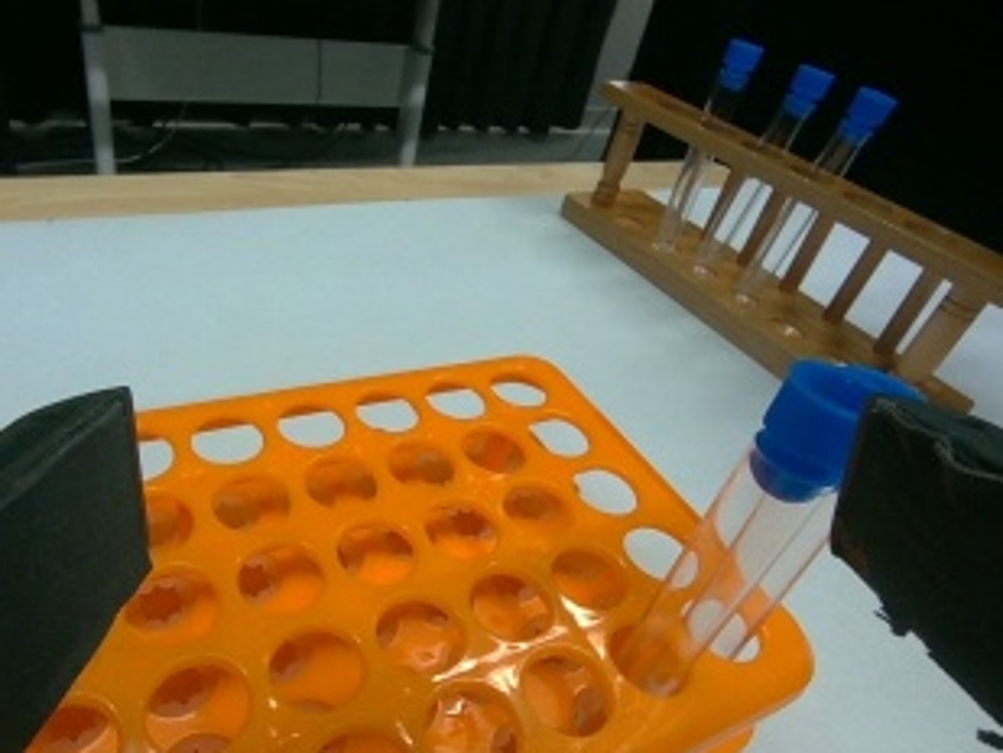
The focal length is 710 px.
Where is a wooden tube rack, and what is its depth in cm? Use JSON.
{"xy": [787, 329], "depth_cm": 36.4}
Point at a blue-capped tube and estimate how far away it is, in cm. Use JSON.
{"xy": [744, 53], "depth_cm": 35.1}
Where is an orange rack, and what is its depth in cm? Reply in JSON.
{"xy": [381, 608], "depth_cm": 14.9}
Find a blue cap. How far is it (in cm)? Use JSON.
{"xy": [809, 420], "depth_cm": 10.6}
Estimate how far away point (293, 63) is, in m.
1.65
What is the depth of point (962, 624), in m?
0.07
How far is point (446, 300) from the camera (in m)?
0.35
